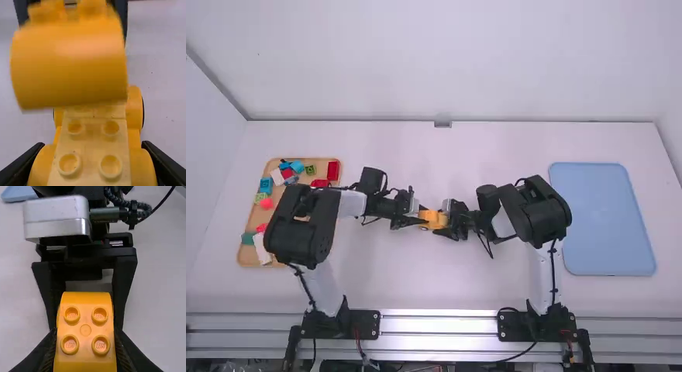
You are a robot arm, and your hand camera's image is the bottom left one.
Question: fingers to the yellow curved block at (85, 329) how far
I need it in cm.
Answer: It's 1.3 cm.

